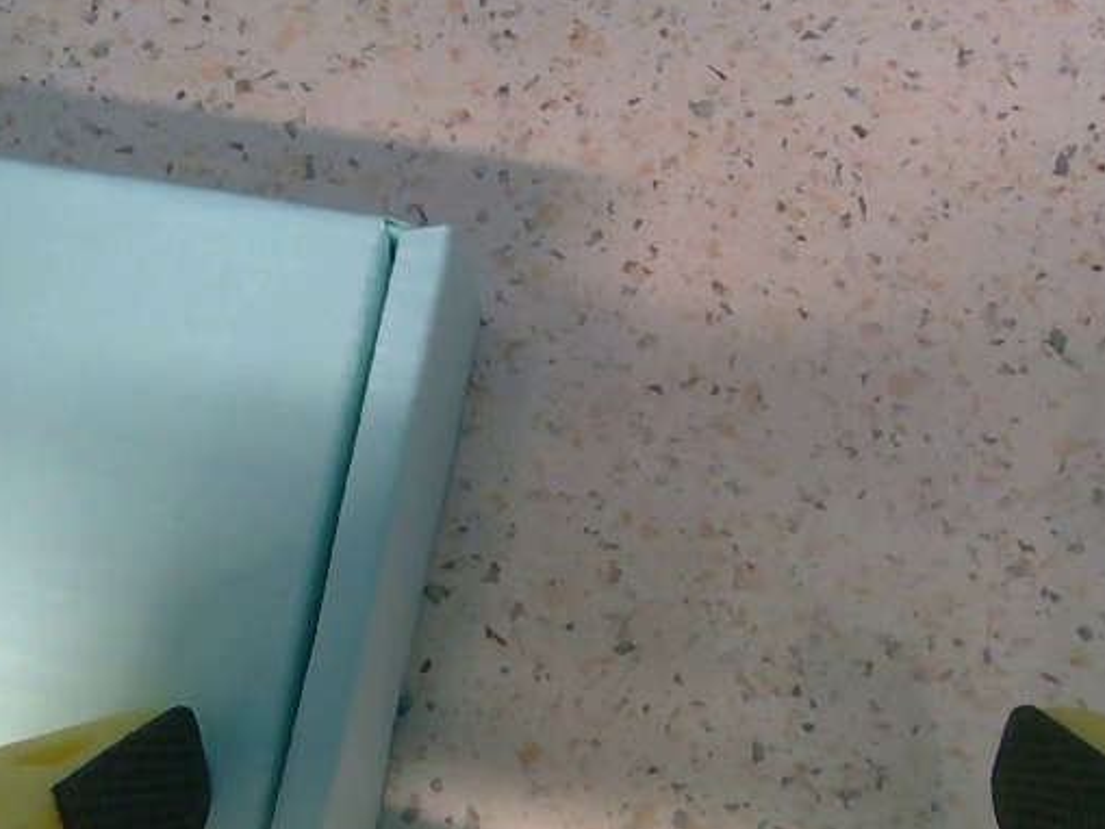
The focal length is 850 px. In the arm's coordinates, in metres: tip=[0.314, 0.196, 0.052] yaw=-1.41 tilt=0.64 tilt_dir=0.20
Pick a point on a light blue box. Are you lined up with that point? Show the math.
Light blue box: at (176, 402)
Spot straight below the gripper: (608, 704)
Gap right in the image ≈ -0.050 m
Gap up in the image ≈ 0.041 m
Image right, in the arm's axes = (cos(yaw), sin(yaw)) = (cos(-1.41), sin(-1.41)) = (0.160, -0.987)
Image up, in the arm's axes = (-sin(yaw), cos(yaw)) = (0.987, 0.160)
Move = gap right × image right + gap up × image up = -0.050 × (0.160, -0.987) + 0.041 × (0.987, 0.160) = (0.032, 0.056) m
Target = tip + move = (0.314, 0.196) + (0.032, 0.056) = (0.346, 0.252) m
Distance to move = √(0.032² + 0.056²) = 0.064 m
Lined up (within 0.02 m)? 0.064 ≥ 0.02, so no
